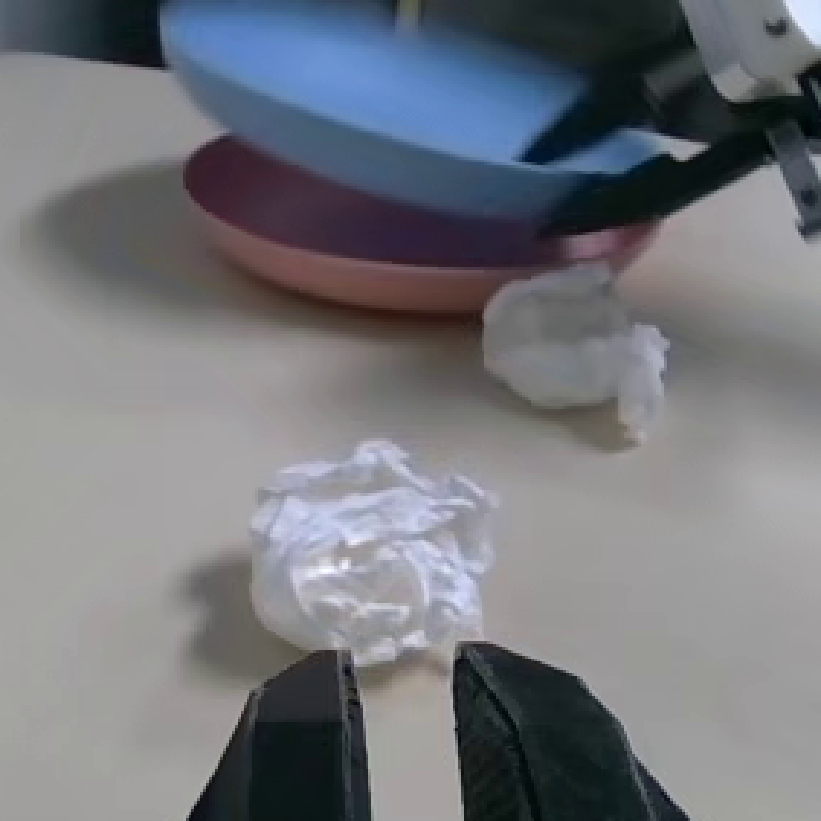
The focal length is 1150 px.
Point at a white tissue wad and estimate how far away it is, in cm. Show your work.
Location: (372, 552)
Edges: (254, 541), (491, 563)
Size in the image = sqrt((491 - 254)^2 + (563 - 541)^2) = 238 px
Real size: about 5.5 cm
Depth = focal length * real size / size in the image = 1150 * 5.5 / 238 = 26.6 cm
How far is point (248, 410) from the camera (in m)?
0.344
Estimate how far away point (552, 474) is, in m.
0.318
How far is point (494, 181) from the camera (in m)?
0.361
